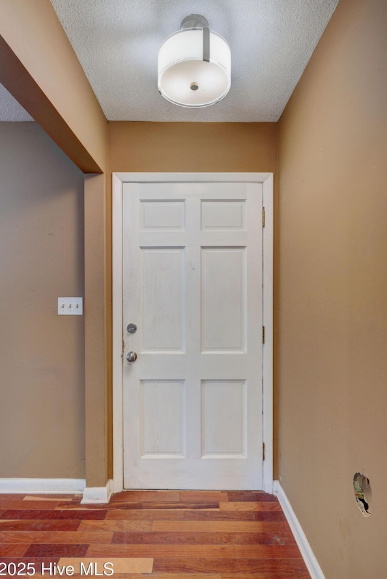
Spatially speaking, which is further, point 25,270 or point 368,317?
point 25,270

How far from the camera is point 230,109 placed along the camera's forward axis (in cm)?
173

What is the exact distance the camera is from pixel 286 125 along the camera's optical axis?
1.72 meters

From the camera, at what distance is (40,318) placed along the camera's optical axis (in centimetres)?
188

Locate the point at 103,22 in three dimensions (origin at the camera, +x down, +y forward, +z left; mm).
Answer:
(-1045, 1184, 351)

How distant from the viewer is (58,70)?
1.18 metres

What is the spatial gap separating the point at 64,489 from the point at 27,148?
2084mm

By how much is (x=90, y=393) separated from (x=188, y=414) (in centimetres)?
60

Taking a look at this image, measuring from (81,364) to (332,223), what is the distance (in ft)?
5.18

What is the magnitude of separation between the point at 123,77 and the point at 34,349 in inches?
62.5

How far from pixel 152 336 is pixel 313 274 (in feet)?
3.34

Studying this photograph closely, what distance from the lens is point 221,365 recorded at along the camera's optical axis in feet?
6.22

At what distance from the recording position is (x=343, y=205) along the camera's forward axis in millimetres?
1104

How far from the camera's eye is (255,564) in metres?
1.41

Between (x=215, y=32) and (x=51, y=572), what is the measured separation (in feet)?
7.86

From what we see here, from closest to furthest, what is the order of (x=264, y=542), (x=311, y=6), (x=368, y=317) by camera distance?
(x=368, y=317)
(x=311, y=6)
(x=264, y=542)

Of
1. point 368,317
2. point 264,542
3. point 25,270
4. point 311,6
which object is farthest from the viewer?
point 25,270

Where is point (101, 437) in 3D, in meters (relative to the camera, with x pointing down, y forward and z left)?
(0.87, 1.81, 0.54)

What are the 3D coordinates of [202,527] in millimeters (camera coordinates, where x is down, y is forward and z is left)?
(1235, 1613, -45)

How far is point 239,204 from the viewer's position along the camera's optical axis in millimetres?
1889

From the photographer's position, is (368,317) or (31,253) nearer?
(368,317)

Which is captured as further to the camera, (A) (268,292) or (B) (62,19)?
(A) (268,292)

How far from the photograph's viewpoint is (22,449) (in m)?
1.88
